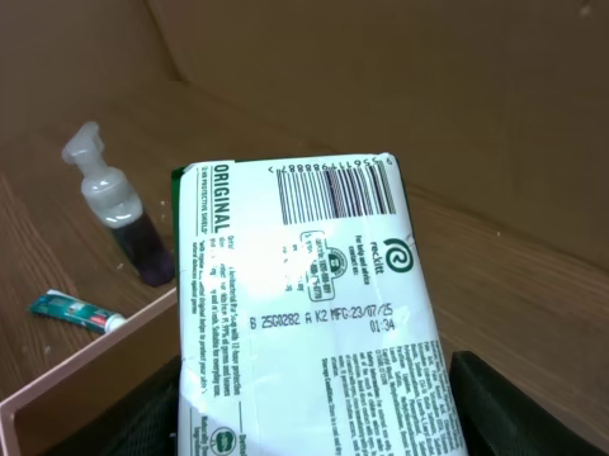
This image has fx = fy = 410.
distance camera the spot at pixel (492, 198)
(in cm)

43.3 cm

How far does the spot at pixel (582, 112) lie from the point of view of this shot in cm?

31.6 cm

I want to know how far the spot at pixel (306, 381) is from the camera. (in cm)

7.3 cm

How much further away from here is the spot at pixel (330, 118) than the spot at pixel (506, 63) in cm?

23.3 cm

